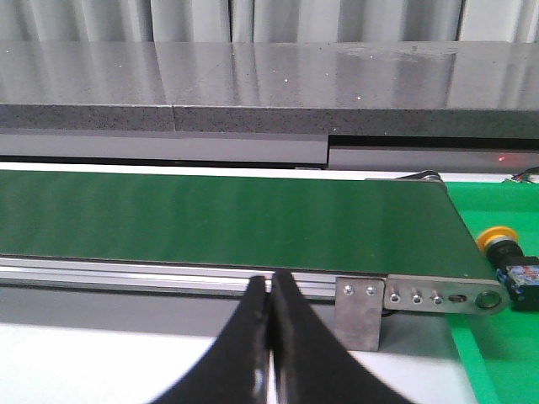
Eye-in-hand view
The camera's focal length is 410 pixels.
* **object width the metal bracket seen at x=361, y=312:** 33 mm
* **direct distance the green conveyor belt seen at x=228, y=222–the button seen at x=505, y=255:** 246 mm
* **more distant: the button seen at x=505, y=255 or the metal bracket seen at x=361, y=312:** The button
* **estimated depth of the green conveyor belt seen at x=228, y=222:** 354 mm
